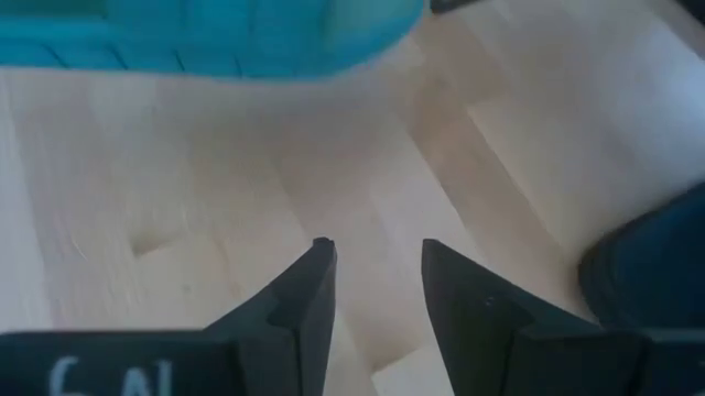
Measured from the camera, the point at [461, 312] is 8 centimeters away.
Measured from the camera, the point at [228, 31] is 14 centimeters away.
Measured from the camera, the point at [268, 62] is 15 centimeters away.
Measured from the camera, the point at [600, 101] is 27 centimeters away.
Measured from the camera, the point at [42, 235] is 21 centimeters away.
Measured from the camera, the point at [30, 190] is 22 centimeters away.
